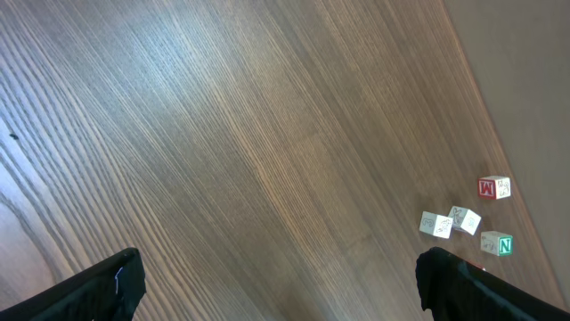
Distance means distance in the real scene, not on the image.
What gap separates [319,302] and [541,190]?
441 mm

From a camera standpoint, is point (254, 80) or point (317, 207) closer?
point (254, 80)

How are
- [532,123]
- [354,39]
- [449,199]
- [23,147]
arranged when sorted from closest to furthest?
[23,147] < [354,39] < [449,199] < [532,123]

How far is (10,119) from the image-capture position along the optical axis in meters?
0.287

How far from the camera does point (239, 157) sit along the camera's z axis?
0.354 meters

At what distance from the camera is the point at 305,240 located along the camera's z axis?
1.251 ft

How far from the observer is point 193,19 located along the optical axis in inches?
13.28

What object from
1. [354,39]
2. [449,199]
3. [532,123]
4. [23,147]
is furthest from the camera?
[532,123]

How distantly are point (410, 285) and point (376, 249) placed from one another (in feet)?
0.281

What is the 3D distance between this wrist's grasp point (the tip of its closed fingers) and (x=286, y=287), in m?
0.308

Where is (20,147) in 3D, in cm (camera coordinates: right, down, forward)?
(-27.0, -1.4, 28.9)

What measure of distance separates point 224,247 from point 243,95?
18.6 cm

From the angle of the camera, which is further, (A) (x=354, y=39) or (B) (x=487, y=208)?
(B) (x=487, y=208)

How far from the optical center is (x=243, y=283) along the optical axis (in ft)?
1.174

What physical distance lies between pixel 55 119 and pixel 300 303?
35.6 cm

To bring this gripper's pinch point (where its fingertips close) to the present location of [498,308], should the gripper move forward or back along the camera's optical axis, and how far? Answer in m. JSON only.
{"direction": "back", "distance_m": 0.032}

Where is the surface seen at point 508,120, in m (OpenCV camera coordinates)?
(0.374, -0.068, 0.482)

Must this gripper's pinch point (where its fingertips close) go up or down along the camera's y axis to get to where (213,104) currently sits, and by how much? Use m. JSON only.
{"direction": "up", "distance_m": 0.101}

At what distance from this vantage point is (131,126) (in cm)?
31.9

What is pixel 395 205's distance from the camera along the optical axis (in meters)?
0.423

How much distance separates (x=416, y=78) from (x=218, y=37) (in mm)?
290

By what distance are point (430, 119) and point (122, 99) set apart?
0.419 metres

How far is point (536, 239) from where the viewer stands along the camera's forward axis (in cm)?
51.4

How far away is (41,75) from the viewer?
0.964 feet

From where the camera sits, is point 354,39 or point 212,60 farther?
point 354,39

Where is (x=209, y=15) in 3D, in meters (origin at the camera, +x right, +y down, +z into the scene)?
(-0.091, -0.174, 0.343)

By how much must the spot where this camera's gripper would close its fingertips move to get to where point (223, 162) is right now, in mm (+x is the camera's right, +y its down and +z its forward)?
(-75, -32, 253)
